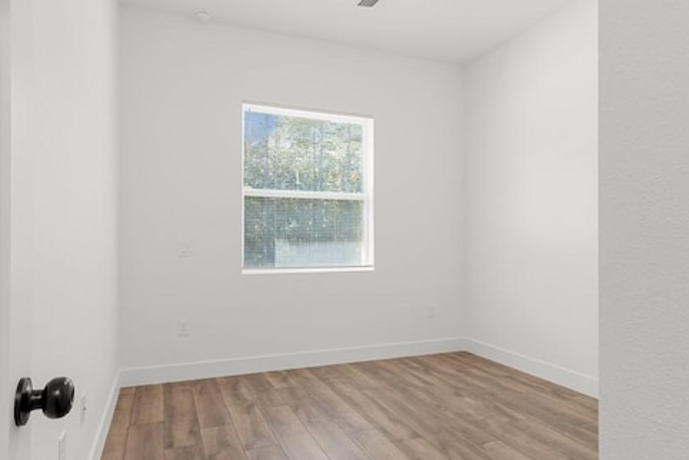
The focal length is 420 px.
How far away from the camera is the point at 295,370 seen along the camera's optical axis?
11.1ft

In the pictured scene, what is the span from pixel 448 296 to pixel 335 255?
47.9 inches

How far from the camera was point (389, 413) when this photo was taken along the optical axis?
99.4 inches

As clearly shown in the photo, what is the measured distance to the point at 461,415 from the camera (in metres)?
2.53

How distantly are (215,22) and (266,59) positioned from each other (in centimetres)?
47

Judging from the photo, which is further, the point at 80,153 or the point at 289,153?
the point at 289,153

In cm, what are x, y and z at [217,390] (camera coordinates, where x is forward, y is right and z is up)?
(286, -90, -114)

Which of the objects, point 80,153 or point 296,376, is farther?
point 296,376

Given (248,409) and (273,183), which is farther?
(273,183)

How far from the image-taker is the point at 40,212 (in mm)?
1041

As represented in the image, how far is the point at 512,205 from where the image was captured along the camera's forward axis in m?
3.72

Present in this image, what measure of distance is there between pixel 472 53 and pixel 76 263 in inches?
150

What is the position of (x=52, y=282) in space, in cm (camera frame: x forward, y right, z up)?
(114, -83, -15)

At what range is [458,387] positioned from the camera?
303 cm

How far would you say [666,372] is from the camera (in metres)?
0.72

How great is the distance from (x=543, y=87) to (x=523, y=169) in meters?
0.63

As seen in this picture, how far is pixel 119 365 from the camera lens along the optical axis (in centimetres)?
287

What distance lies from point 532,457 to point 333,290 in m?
2.00

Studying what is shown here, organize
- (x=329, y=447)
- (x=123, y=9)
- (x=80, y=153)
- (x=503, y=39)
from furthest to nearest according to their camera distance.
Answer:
(x=503, y=39) → (x=123, y=9) → (x=329, y=447) → (x=80, y=153)

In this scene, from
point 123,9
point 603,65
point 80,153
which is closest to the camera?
point 603,65

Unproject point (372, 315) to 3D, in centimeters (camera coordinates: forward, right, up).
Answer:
(379, 25, -78)

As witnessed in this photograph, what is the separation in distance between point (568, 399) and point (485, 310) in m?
1.16

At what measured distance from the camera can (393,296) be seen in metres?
3.90
